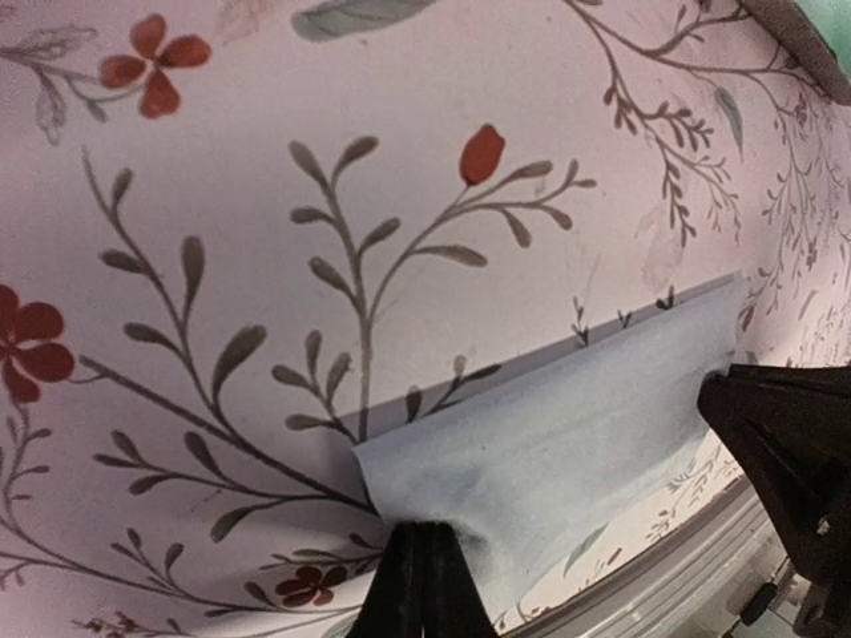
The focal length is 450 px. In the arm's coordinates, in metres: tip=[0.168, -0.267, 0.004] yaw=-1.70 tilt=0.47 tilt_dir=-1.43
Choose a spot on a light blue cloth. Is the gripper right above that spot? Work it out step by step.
Light blue cloth: pixel (548, 455)
Going straight down, the gripper lands at: (419, 536)
Gap right in the image ~ 0.035 m
Gap up in the image ~ 0.013 m
Image right, in the arm's axes = (cos(yaw), sin(yaw)) = (cos(-1.70), sin(-1.70)) = (-0.129, -0.992)
Image up, in the arm's axes = (-sin(yaw), cos(yaw)) = (0.992, -0.129)
Move = gap right * image right + gap up * image up = 0.035 * (-0.129, -0.992) + 0.013 * (0.992, -0.129) = (0.008, -0.036) m
Target = tip + move = (0.168, -0.267) + (0.008, -0.036) = (0.176, -0.303) m
Distance to move = sqrt(0.008**2 + (-0.036)**2) = 0.037 m
Lined up (within 0.02 m)? 0.037 >= 0.02, so no
